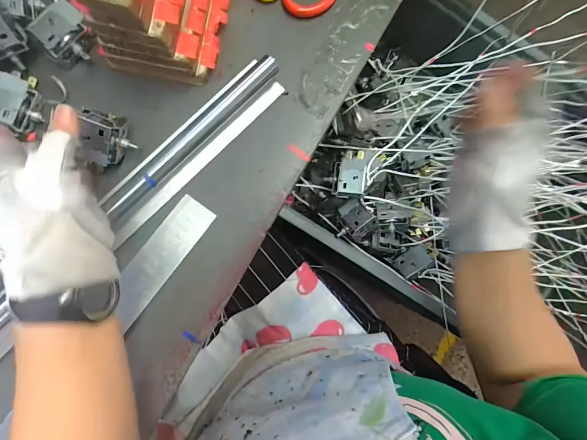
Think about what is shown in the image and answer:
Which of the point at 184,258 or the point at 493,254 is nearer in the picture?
the point at 493,254

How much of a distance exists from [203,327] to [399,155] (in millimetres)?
325

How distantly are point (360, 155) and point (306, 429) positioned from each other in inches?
11.39

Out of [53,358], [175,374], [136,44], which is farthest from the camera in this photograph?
[175,374]

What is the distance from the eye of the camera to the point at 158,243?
324 millimetres

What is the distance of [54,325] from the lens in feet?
0.68

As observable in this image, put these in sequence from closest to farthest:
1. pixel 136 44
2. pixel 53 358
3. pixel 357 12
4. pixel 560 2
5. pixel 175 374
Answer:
pixel 53 358 → pixel 136 44 → pixel 175 374 → pixel 357 12 → pixel 560 2

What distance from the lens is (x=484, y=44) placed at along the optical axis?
0.45 meters

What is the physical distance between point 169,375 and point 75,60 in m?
0.32

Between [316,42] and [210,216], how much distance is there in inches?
8.39

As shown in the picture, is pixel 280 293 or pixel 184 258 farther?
pixel 280 293

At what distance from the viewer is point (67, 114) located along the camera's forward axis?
0.24m

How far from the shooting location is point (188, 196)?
1.071 ft

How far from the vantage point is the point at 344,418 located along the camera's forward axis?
0.24 metres

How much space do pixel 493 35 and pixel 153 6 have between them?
1.433 ft

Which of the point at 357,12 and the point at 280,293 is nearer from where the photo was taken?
the point at 357,12

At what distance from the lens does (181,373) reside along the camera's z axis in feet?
1.05

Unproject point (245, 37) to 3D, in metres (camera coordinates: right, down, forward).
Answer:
(-0.049, -0.187, 0.337)

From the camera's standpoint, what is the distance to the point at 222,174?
1.083 feet

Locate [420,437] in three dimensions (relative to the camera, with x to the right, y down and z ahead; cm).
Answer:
(7.9, 13.5, 20.4)

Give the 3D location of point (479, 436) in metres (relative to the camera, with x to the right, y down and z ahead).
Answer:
(0.115, 0.134, 0.203)

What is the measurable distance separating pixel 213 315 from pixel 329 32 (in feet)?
1.04

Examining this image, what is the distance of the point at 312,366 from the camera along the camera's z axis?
34.0 cm
